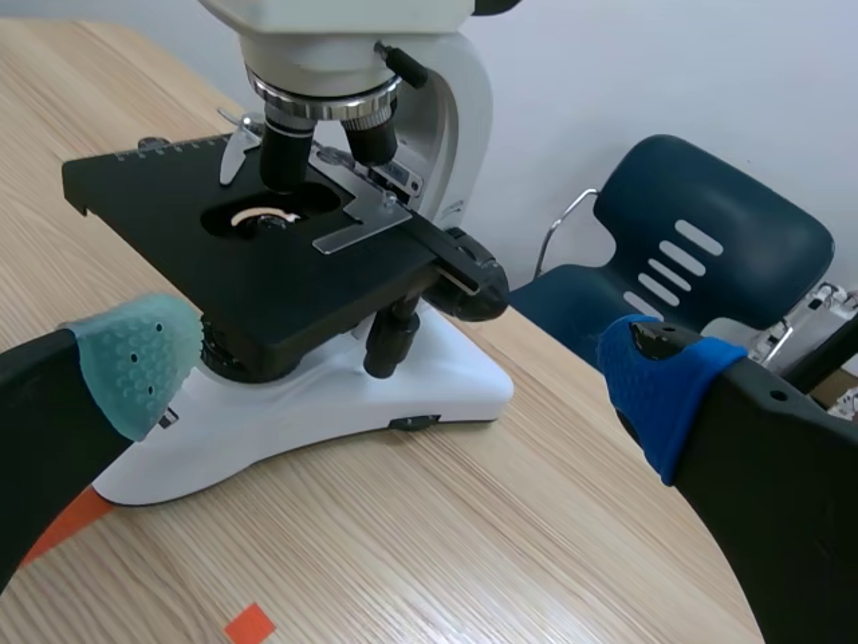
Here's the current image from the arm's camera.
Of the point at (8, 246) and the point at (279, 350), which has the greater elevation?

The point at (279, 350).

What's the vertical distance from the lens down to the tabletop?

Around 32.8 cm.

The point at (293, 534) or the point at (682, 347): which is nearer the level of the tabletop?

The point at (293, 534).

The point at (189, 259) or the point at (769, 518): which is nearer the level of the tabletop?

The point at (189, 259).

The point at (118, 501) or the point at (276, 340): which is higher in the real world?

The point at (276, 340).

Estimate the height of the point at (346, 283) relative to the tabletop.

Around 17.8 cm.

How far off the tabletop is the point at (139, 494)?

Around 2.2 cm.

